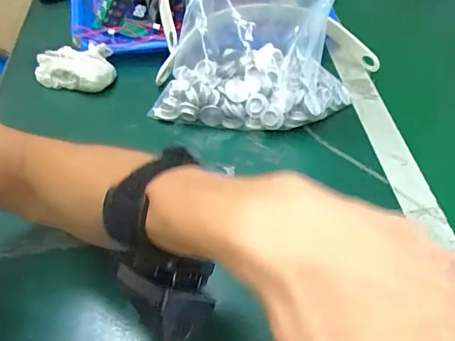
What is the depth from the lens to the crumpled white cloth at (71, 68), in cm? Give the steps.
Edges: (34, 70), (116, 70)
Real span across the line of sight ≈ 9.2 cm
Span in the image = 116 − 34 = 82 px
Focal length ≈ 420 px
Distance = focal length × real span / span in the image = 420 × 9.2 / 82 = 47.1 cm
